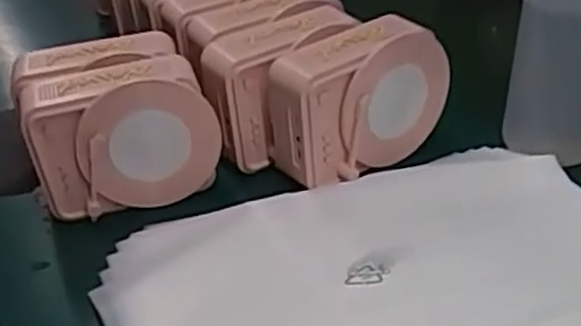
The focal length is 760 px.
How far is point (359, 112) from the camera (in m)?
0.554
